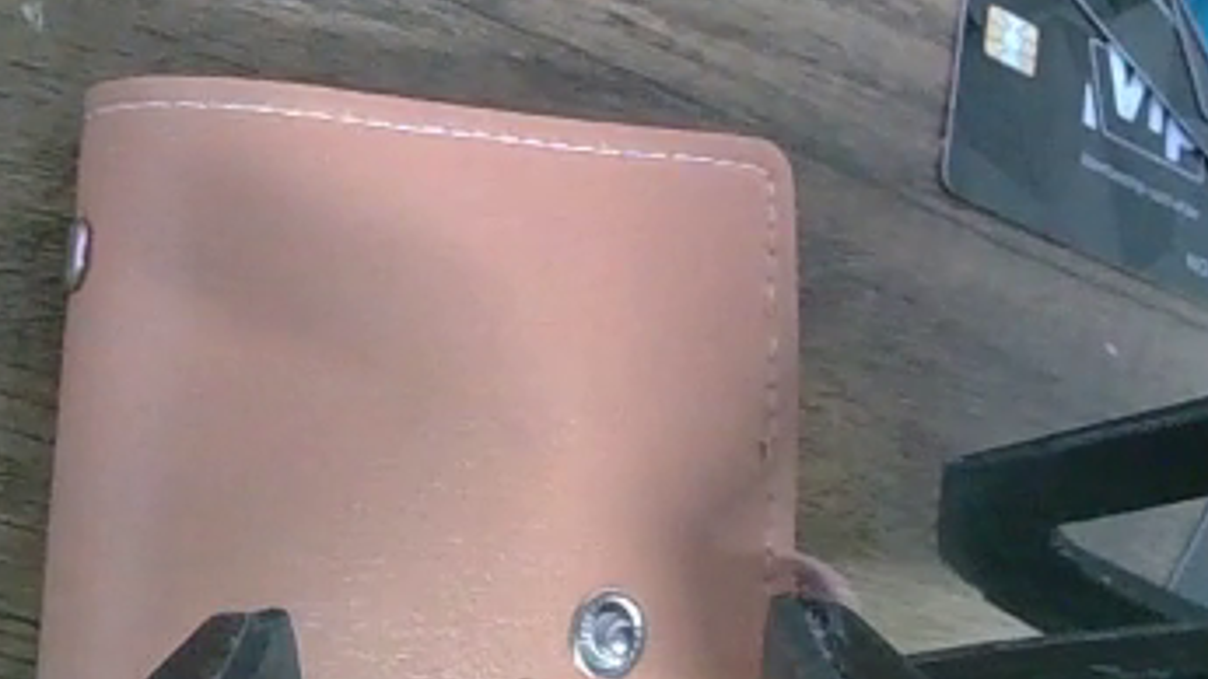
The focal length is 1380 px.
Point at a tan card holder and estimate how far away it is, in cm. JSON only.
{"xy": [428, 372], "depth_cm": 13.1}
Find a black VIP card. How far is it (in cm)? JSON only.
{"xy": [1066, 145], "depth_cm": 21.1}
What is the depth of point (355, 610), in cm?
12.5
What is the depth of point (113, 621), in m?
0.117
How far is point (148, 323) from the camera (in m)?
0.121
